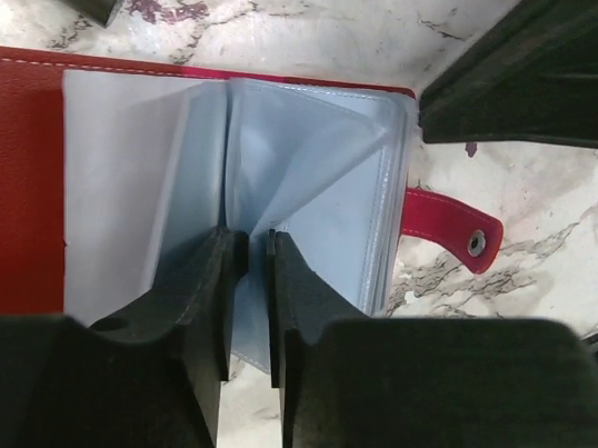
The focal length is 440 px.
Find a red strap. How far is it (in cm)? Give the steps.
Pixel: (439, 219)
Edges: (441, 244), (461, 202)
Size in the image = √((461 - 441)² + (244 - 202)²) = 47 px
Real size ≈ 1.9 cm
Depth = focal length × real size / size in the image = 440 × 1.9 / 47 = 17.8 cm
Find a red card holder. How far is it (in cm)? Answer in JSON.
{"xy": [5, 91], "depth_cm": 12.7}
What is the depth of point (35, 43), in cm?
12.9
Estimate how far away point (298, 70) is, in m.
0.16
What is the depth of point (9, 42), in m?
0.13
